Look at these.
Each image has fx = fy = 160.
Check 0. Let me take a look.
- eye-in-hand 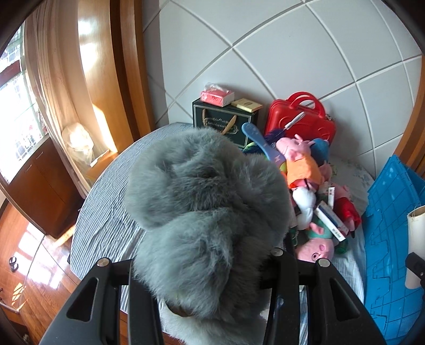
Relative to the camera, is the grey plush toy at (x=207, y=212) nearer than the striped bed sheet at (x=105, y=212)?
yes

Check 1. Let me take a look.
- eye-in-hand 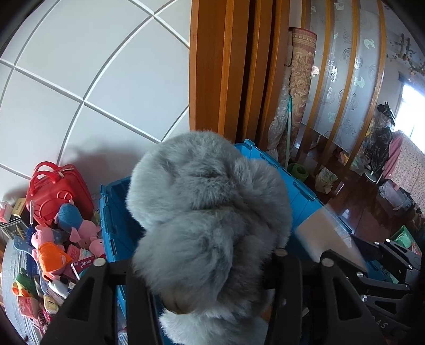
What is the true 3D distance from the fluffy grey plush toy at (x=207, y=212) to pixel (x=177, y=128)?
The estimated distance from pixel (x=177, y=128) to the fluffy grey plush toy at (x=207, y=212) is 753 mm.

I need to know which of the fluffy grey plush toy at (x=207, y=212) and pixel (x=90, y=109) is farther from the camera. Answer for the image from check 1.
Measured from the camera, the farther of the fluffy grey plush toy at (x=207, y=212) and pixel (x=90, y=109) is pixel (x=90, y=109).

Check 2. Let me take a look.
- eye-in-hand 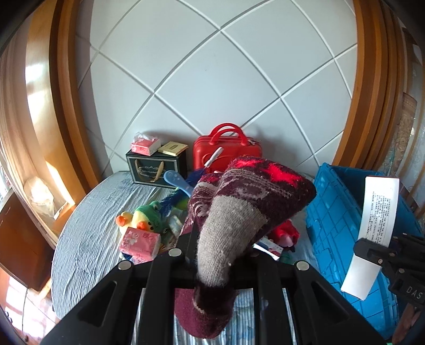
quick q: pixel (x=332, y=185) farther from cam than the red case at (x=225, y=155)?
no

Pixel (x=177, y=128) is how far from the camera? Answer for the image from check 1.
The z-distance from the camera to pixel (x=177, y=128) is 765 mm.

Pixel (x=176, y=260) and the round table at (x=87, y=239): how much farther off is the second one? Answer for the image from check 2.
Seen from the camera, the round table at (x=87, y=239) lies further off than pixel (x=176, y=260) by about 441 mm.

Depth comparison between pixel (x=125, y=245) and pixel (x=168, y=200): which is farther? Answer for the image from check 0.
Of pixel (x=125, y=245) and pixel (x=168, y=200), the one sitting further away is pixel (x=125, y=245).

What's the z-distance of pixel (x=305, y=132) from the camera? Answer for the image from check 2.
Seen from the camera, pixel (x=305, y=132) lies at a depth of 796 mm.

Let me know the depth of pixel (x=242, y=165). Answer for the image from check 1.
Pixel (x=242, y=165) appears at a camera distance of 82 mm.

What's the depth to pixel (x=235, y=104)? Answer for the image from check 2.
In camera coordinates, pixel (x=235, y=104) has a depth of 725 mm.

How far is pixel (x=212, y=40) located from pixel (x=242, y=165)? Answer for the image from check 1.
The straight-line distance between pixel (x=212, y=40) and pixel (x=242, y=165) is 639 mm.

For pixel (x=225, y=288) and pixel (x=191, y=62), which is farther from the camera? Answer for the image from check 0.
Checking pixel (x=225, y=288) against pixel (x=191, y=62), the farther from the camera turns out to be pixel (x=191, y=62).

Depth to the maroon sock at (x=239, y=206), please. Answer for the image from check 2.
The distance between the lens and the maroon sock at (x=239, y=206) is 83 mm.

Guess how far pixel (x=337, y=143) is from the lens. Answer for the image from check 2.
The camera sees pixel (x=337, y=143) at a depth of 820 mm.

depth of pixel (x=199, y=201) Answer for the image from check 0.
The image puts pixel (x=199, y=201) at a depth of 71 mm.

